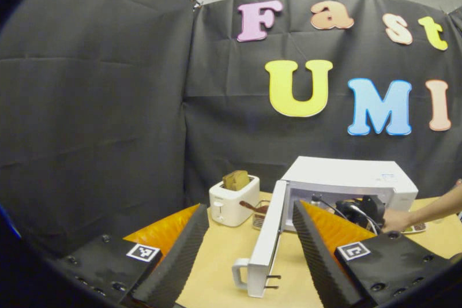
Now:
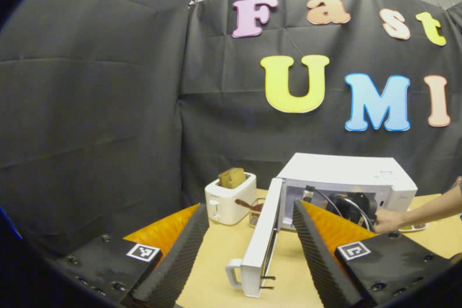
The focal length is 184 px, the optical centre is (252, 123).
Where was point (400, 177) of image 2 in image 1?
[401, 180]
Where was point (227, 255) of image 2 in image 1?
[231, 255]
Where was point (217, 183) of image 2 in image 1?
[221, 185]
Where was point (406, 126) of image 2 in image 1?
[407, 130]
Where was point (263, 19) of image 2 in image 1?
[267, 23]
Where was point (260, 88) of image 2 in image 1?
[265, 92]
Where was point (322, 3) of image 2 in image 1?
[326, 8]
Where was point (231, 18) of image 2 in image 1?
[235, 22]
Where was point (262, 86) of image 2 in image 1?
[266, 90]
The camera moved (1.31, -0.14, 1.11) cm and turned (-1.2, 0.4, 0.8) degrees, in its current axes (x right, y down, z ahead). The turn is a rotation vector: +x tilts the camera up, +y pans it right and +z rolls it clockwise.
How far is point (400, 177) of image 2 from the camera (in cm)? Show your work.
In image 1: (401, 180)
Lens distortion: too large to triangulate
Depth ≈ 41.7 cm
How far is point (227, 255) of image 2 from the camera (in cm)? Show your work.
In image 1: (231, 255)
Lens distortion: too large to triangulate
Depth ≈ 43.9 cm
